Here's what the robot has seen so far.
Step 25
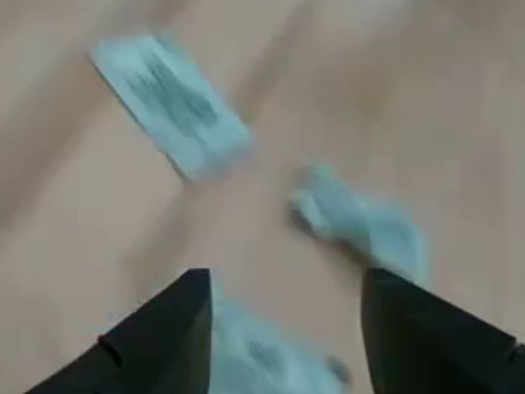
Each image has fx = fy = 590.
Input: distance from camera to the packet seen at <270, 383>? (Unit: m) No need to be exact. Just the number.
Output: 0.18
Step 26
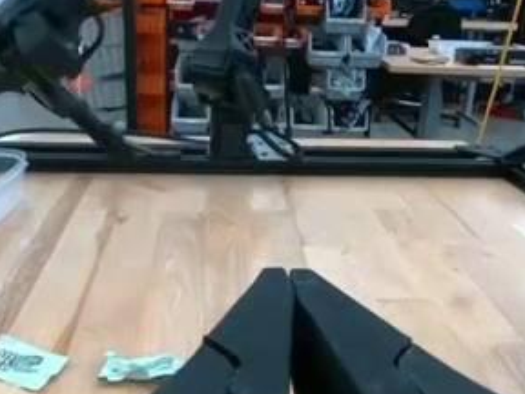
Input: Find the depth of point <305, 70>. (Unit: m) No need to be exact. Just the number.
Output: 2.33
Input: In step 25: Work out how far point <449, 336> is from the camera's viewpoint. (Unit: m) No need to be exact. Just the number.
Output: 0.08
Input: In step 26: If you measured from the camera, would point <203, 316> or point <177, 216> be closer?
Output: point <203, 316>
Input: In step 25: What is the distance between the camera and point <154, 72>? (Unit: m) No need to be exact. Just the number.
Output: 0.22
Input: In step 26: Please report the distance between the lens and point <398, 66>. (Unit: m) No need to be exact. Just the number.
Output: 2.22
